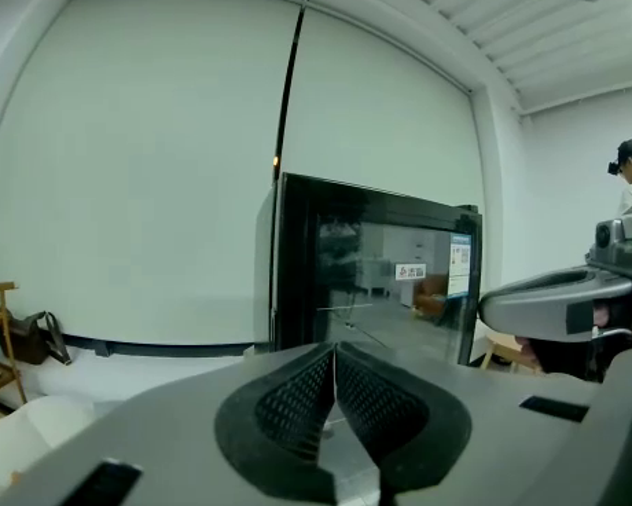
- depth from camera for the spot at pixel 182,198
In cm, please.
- 77.4 cm
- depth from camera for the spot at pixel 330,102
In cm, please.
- 99.0 cm
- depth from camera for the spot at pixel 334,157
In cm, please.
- 101.9 cm
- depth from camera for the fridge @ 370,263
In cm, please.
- 24.2 cm
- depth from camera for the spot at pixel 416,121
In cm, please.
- 119.2 cm
